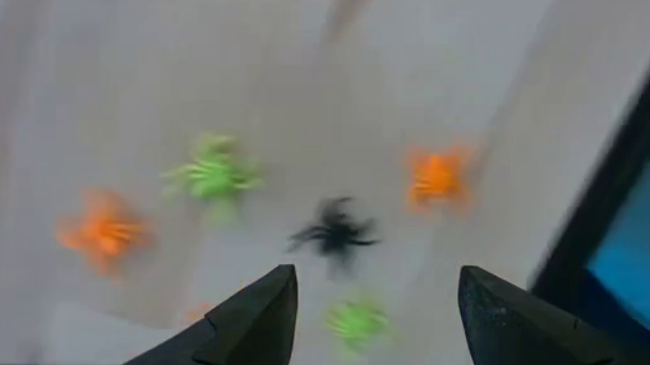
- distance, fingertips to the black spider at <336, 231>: 6 centimeters
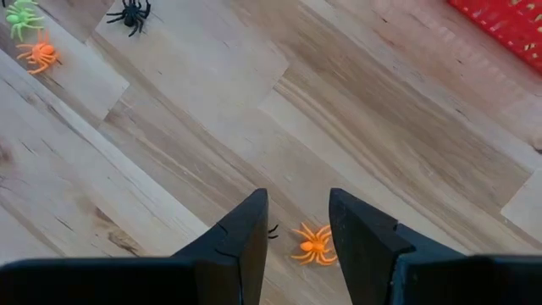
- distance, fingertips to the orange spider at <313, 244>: 9 centimeters
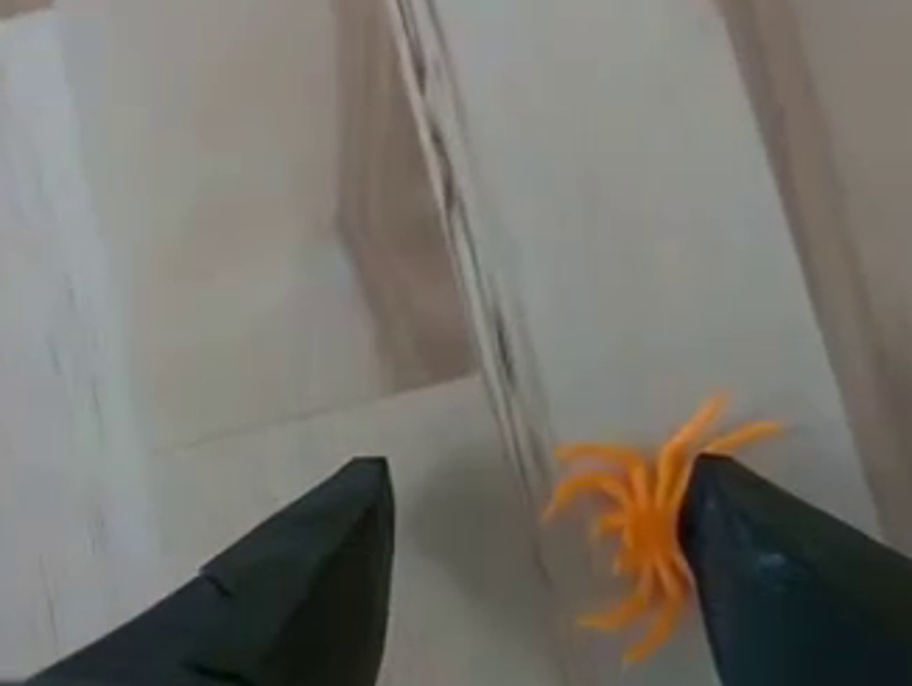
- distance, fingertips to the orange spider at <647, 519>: 1 centimeter
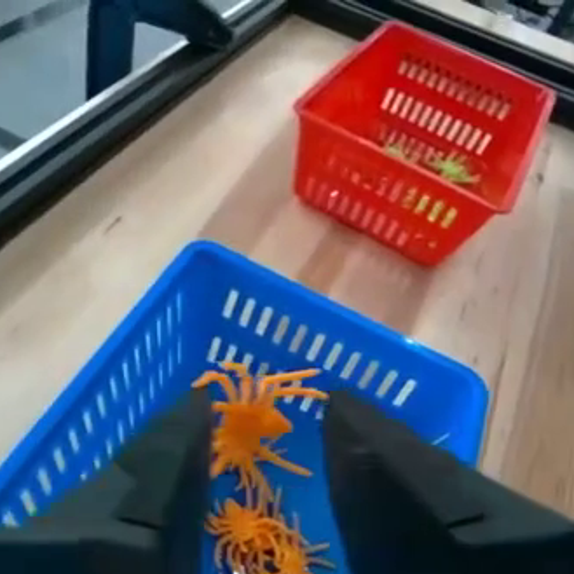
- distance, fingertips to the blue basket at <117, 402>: 9 centimeters
